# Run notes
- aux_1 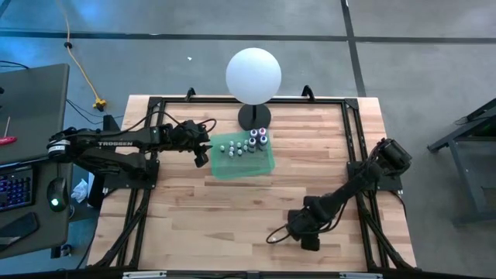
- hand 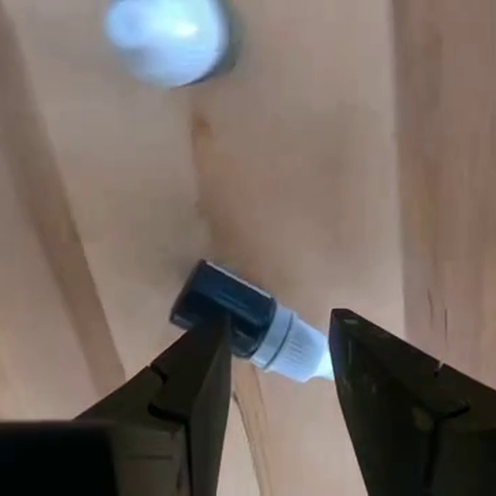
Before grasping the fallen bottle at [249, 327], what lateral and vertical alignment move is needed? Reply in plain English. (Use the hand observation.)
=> Before approaching the fallen bottle at [249, 327], the arm must first move 9 millimetres to the left and 1 millimetre down.
